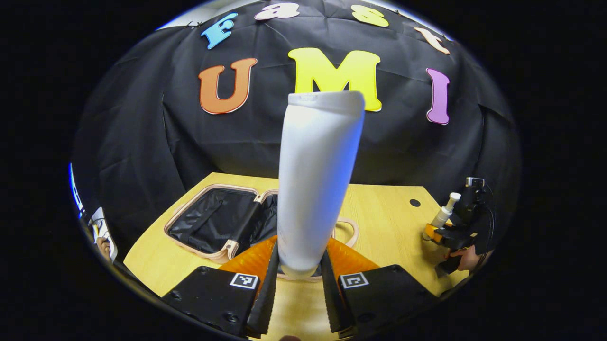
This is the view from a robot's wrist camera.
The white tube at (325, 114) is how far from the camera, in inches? 2 inches
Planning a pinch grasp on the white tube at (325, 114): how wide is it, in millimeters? 37 millimeters
